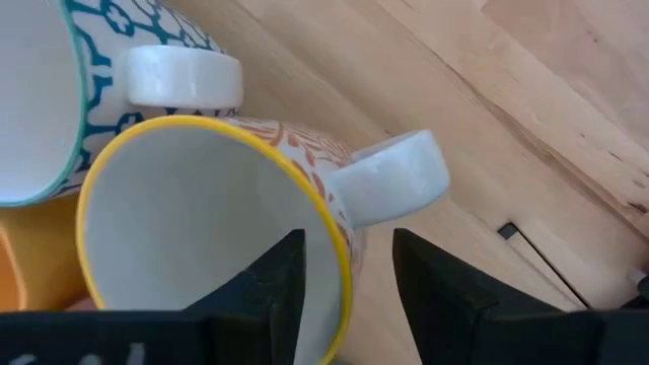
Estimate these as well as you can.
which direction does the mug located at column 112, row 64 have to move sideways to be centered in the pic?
right
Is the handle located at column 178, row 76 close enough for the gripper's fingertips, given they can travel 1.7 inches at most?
nope
